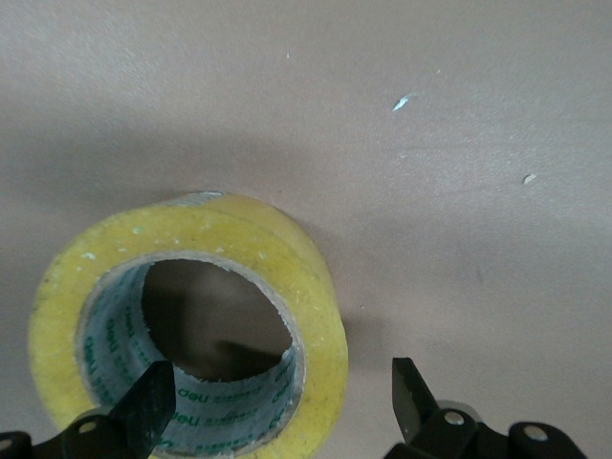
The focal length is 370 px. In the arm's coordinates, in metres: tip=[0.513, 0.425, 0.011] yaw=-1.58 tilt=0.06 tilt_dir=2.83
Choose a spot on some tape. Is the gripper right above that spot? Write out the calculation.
Tape: pixel (92, 346)
Spot straight below the gripper: (284, 365)
Offset right in the image ≈ -0.064 m
Offset up in the image ≈ 0.025 m
Image right, in the arm's axes = (cos(yaw), sin(yaw)) = (cos(-1.58), sin(-1.58)) = (-0.009, -1.000)
Image up, in the arm's axes = (-sin(yaw), cos(yaw)) = (1.000, -0.009)
Move = offset right × image right + offset up × image up = -0.064 × (-0.009, -1.000) + 0.025 × (1.000, -0.009) = (0.026, 0.064) m
New position = tip + move = (0.513, 0.425) + (0.026, 0.064) = (0.539, 0.489) m
Length of the move = √(0.026² + 0.064²) = 0.069 m
Lined up (within 0.02 m)? 0.069 ≥ 0.02, so no
